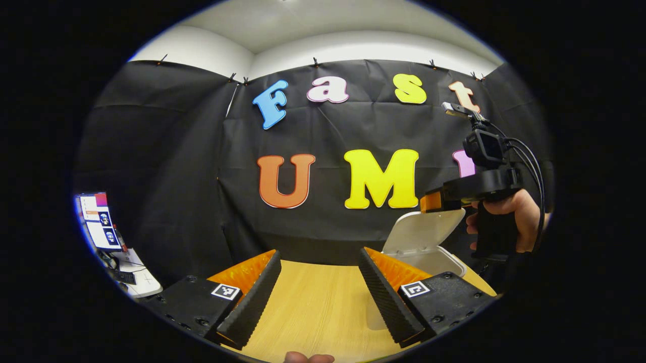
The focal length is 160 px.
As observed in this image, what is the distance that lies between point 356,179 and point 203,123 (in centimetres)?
88.8

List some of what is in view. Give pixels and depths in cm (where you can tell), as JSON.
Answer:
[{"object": "white desk", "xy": [139, 282]}, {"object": "white desktop bin", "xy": [444, 259]}, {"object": "monitor", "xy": [98, 222]}, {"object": "wooden table", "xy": [317, 302], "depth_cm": 43.5}]

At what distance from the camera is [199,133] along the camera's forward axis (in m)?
0.646

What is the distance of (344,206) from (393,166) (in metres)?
0.291

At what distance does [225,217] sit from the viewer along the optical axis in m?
0.783

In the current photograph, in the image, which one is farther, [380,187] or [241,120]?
[241,120]

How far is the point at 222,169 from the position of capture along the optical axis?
0.793m

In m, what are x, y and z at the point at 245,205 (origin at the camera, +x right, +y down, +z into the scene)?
(-0.402, 0.117, 0.782)

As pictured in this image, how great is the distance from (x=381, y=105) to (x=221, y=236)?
1155 mm

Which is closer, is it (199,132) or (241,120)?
(199,132)

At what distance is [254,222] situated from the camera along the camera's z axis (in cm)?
77.4

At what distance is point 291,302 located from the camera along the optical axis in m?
0.428

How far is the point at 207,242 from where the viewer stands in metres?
0.660

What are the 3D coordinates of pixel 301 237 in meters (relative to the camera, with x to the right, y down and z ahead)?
(-0.094, 0.273, 0.718)

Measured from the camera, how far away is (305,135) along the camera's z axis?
72.8 cm

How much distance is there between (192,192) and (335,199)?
71.4 cm

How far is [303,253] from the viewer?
720 millimetres
